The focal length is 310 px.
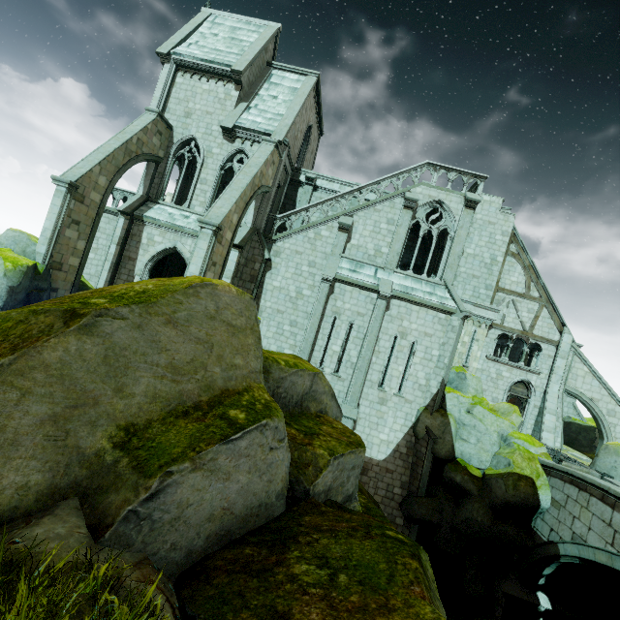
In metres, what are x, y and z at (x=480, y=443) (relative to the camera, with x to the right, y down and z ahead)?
(8.05, 6.31, 14.68)

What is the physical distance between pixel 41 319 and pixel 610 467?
868 inches

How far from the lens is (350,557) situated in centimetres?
381

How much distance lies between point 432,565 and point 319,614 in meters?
16.9

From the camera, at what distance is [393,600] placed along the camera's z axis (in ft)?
10.2

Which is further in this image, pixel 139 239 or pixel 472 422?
pixel 139 239

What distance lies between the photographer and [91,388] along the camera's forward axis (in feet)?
13.3

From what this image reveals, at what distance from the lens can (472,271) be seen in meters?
19.9

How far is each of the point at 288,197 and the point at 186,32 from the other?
459 inches

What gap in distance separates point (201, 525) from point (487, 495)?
13.7m

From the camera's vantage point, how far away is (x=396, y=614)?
291 centimetres

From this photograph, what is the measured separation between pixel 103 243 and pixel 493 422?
23.8m

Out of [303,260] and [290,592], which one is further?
[303,260]

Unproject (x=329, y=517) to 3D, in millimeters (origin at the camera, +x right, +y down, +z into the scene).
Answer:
(315, 3291, 4910)

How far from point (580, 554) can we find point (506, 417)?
5677 mm

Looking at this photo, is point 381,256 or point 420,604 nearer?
point 420,604

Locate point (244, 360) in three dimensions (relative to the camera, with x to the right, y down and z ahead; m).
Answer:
(-1.25, 0.97, 5.93)

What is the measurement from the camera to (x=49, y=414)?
368 cm

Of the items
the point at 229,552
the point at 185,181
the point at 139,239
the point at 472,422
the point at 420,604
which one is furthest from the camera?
the point at 185,181

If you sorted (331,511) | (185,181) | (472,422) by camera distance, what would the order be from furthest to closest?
(185,181) → (472,422) → (331,511)

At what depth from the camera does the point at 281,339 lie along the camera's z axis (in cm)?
1809

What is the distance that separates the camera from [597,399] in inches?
760

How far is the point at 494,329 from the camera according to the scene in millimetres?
20156
